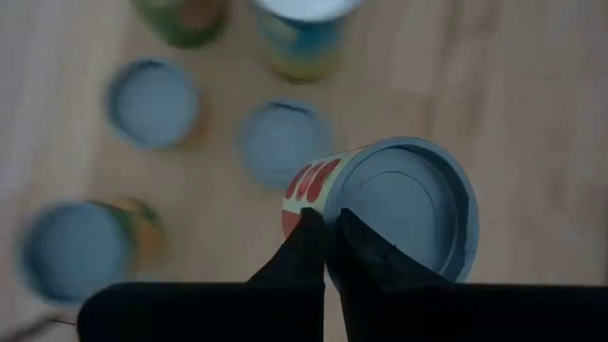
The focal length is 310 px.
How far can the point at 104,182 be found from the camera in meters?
0.279

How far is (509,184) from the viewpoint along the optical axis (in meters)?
0.306

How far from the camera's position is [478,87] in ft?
1.008

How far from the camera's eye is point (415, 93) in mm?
303

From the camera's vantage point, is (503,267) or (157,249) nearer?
(157,249)

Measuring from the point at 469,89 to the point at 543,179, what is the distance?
11.8 centimetres

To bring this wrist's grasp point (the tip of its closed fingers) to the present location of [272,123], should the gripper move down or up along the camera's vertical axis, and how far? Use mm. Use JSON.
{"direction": "up", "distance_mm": 56}

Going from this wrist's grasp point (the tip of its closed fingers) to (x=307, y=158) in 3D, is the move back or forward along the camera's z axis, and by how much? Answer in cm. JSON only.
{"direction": "forward", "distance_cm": 11.6}

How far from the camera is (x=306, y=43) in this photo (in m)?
0.193

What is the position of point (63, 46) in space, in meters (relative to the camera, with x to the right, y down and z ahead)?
(-0.230, -0.121, 0.289)

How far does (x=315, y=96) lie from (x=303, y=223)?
19.7 centimetres

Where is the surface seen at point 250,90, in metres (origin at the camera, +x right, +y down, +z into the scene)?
(-0.047, -0.071, 0.262)

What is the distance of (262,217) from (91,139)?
180 millimetres

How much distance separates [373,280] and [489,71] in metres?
0.325

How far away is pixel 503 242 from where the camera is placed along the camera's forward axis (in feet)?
0.995

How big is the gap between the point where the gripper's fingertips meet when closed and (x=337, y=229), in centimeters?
1.9

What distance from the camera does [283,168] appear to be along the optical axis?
0.737 ft

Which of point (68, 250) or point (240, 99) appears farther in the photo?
point (240, 99)

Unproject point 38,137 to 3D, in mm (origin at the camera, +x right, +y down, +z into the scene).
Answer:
(-250, -34, 284)

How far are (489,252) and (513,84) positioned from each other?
17.1 centimetres

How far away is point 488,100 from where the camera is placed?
307 mm

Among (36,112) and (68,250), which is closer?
(68,250)

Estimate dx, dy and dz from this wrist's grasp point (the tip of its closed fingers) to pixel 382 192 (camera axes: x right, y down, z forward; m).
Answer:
(0.020, -0.012, 0.011)

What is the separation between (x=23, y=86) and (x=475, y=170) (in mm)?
441

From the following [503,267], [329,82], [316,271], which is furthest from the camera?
[503,267]

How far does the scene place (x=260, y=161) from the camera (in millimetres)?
224

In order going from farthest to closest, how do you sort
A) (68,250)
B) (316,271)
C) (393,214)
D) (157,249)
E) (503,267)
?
(503,267), (157,249), (68,250), (393,214), (316,271)
